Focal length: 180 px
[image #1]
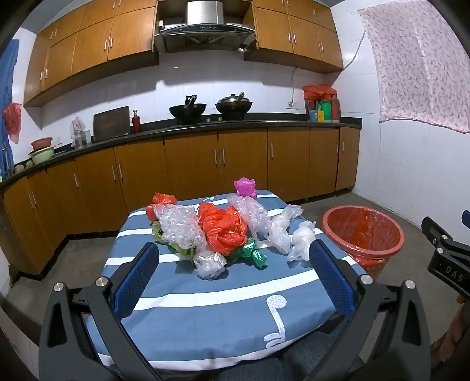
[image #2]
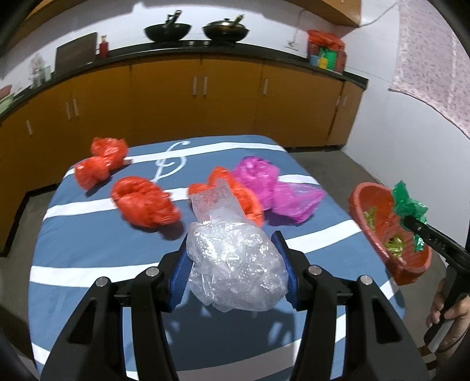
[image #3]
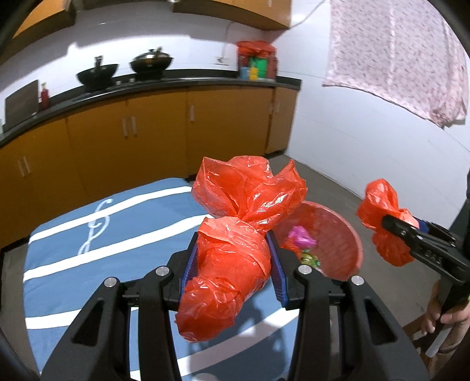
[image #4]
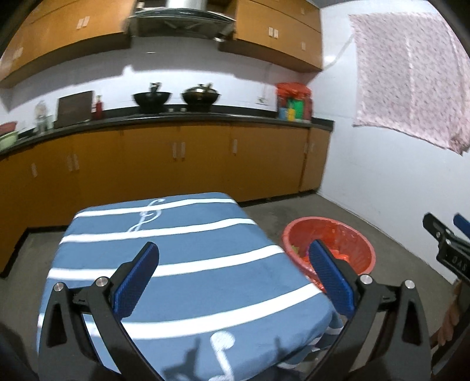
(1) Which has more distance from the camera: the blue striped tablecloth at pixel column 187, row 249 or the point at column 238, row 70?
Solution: The point at column 238, row 70.
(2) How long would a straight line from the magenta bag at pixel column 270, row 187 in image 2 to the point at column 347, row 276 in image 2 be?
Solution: 6.6 in.
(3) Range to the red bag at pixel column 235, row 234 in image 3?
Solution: 3.9 in.
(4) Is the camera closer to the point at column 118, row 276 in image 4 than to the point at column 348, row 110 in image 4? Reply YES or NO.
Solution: YES.
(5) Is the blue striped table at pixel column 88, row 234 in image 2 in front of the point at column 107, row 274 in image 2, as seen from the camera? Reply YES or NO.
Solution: NO.
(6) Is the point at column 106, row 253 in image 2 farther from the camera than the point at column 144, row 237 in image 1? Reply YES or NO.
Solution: NO.
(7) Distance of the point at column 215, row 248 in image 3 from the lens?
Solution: 3.6 in.
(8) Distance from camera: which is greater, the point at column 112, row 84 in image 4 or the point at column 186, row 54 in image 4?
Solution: The point at column 186, row 54 in image 4.
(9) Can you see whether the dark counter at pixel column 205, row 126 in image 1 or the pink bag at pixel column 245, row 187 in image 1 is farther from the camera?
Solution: The dark counter.
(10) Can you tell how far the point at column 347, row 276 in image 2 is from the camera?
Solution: 7.5 in.
